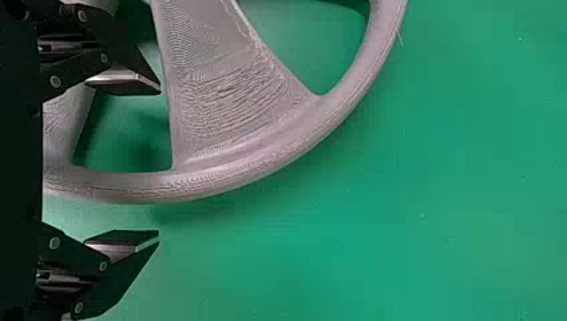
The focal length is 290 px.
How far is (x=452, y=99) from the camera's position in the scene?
23.7 centimetres

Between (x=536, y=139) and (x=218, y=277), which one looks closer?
(x=218, y=277)

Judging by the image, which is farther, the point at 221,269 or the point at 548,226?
the point at 548,226

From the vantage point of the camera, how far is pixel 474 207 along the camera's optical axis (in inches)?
9.29

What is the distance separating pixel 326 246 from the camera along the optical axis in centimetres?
22.2

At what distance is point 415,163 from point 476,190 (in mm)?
58

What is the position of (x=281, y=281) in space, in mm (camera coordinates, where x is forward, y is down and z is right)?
(214, 88, -2)

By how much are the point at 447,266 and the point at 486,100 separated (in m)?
0.142

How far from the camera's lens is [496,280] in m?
0.235

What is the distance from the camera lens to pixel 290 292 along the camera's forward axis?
0.703 feet

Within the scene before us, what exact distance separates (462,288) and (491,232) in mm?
52

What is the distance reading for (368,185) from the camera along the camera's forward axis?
0.747 ft

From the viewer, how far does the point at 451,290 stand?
230 mm

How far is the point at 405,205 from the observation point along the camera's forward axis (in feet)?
0.754

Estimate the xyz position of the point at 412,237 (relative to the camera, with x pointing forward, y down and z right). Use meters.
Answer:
(0.229, 0.059, 0.102)

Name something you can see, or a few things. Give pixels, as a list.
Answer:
- wheel (228, 100)

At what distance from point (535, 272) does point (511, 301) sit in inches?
1.28

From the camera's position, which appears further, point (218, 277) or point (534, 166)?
point (534, 166)
